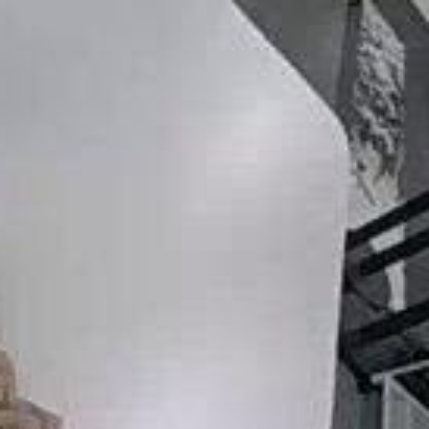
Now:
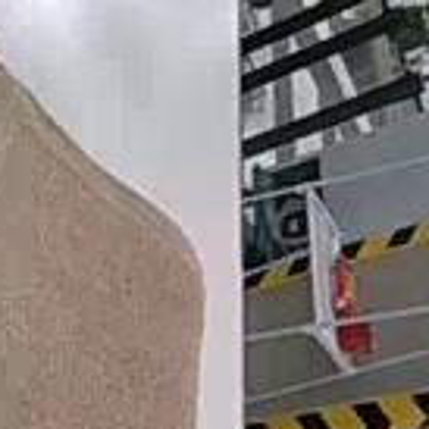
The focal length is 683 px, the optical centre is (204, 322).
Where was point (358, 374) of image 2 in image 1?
out of view
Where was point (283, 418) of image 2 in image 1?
out of view
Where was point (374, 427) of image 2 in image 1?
out of view
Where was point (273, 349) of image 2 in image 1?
out of view
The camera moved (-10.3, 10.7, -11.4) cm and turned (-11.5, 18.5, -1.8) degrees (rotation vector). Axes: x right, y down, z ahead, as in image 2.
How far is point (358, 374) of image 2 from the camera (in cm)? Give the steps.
In image 1: out of view, so can't triangulate
Depth by eye ≈ 215.8 cm
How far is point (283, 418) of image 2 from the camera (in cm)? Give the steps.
In image 1: out of view, so can't triangulate
Depth by eye ≈ 224.8 cm
